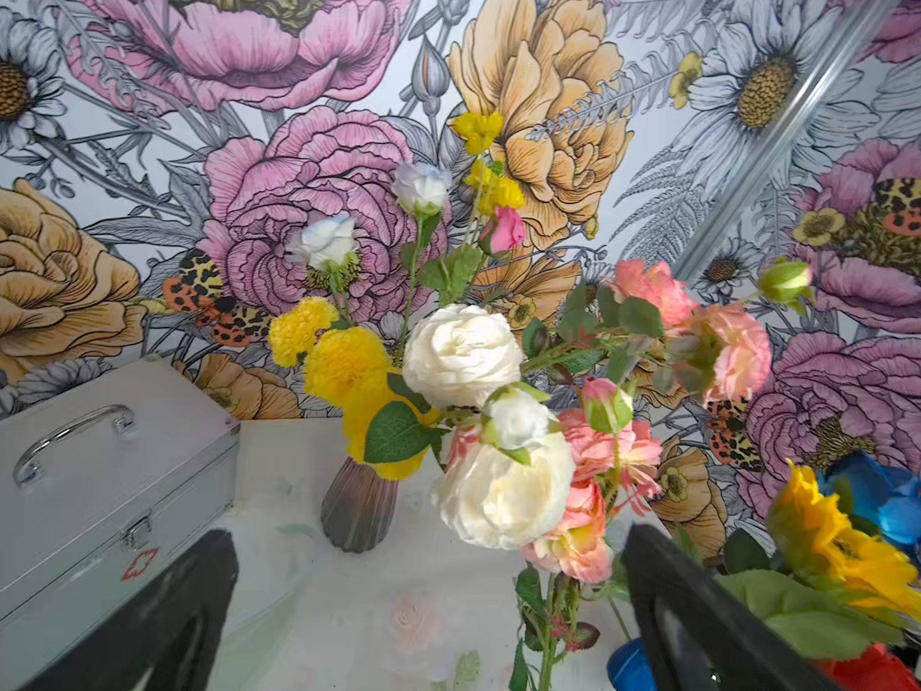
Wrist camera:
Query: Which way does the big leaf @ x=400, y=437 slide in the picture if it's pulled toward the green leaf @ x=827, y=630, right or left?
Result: right
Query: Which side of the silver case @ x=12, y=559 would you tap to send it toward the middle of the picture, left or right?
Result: left
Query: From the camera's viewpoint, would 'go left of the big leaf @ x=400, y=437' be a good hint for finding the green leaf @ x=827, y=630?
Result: no
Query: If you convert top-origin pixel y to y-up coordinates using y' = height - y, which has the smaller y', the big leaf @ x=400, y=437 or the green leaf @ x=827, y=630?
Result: the green leaf
